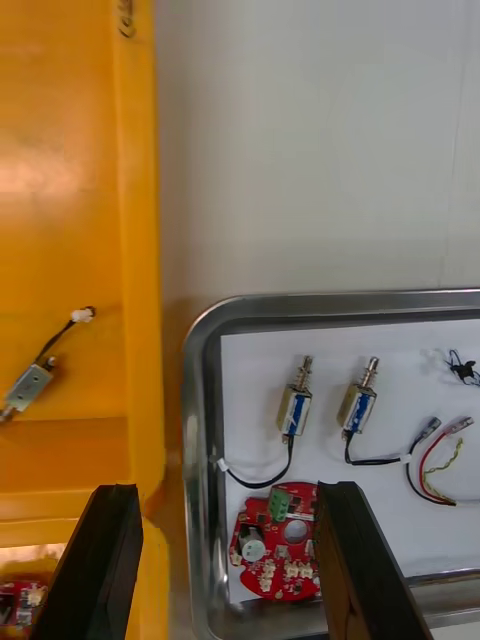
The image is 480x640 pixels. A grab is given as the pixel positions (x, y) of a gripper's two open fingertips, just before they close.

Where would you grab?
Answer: [[327, 404], [376, 416]]

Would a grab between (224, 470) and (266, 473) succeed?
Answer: No

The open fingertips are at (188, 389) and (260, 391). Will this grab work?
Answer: No

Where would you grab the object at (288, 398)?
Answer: [[265, 400], [318, 406]]

